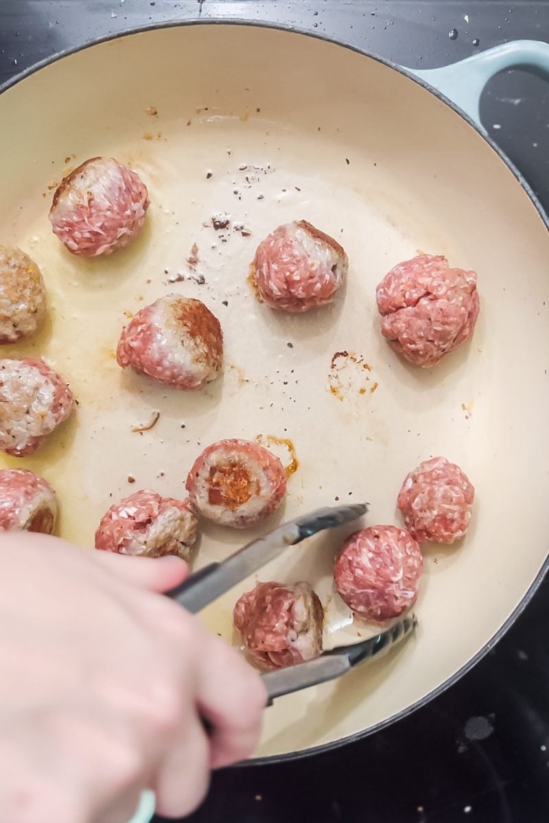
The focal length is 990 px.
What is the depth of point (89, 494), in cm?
45.9
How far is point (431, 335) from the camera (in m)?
0.436
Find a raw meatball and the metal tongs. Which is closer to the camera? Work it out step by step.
Raw meatball: pixel (427, 308), depth ≈ 43.4 cm
Metal tongs: pixel (259, 558), depth ≈ 38.0 cm
Compare the depths: 38.0 < 43.4
Answer: metal tongs
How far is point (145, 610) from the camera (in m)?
0.295
